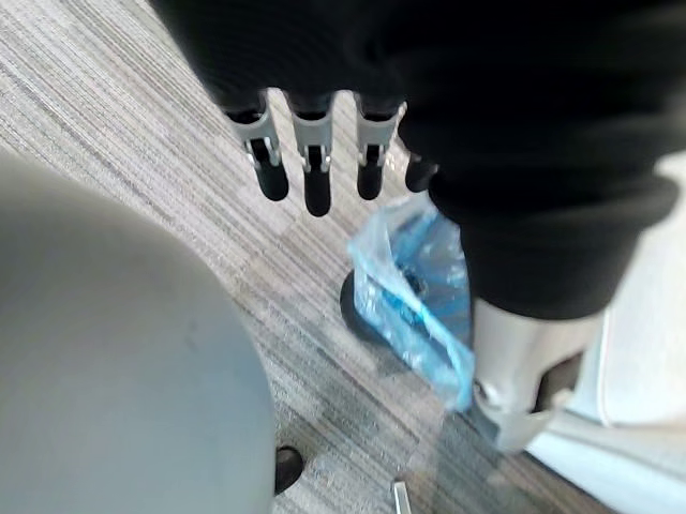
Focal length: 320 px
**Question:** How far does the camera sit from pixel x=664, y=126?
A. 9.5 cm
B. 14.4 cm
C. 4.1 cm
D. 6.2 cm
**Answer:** C

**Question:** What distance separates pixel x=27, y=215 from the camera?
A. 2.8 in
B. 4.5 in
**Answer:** B

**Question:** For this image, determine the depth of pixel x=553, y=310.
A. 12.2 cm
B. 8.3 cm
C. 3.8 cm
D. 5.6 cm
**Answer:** D

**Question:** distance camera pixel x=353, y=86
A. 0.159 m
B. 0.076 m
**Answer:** B

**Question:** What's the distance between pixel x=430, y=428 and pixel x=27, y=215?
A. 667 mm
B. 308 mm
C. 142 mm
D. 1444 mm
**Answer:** A

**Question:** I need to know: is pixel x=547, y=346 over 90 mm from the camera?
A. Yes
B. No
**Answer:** B

